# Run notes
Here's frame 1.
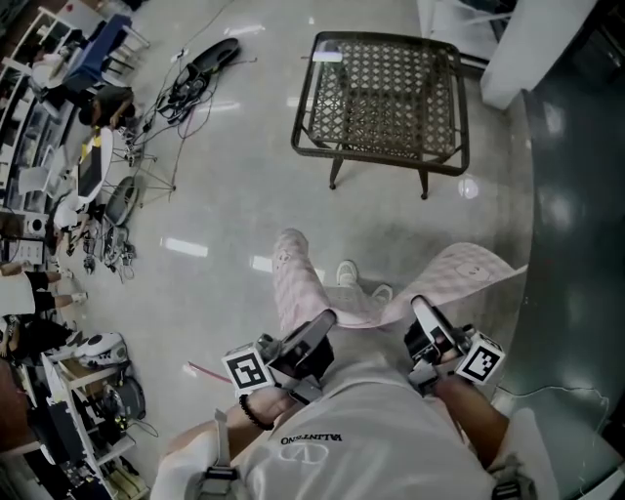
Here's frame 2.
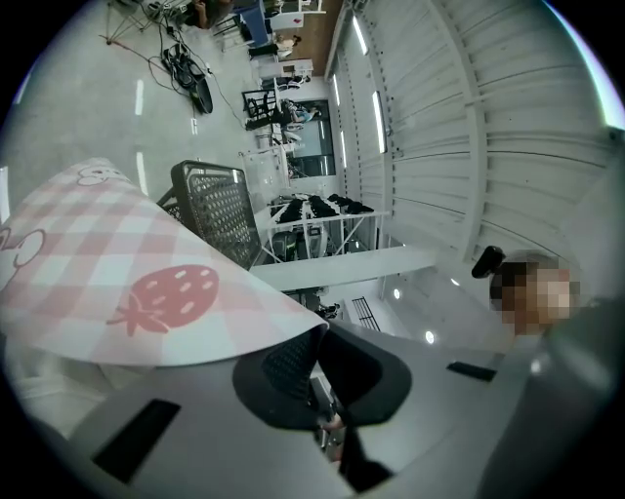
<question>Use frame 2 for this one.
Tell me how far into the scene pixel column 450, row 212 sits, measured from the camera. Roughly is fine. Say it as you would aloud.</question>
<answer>one hundred forty-one centimetres</answer>
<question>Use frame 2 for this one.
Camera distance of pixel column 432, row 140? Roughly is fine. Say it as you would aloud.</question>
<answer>one hundred thirty-two centimetres</answer>
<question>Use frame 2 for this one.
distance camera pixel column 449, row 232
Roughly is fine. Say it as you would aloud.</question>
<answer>one hundred forty-seven centimetres</answer>
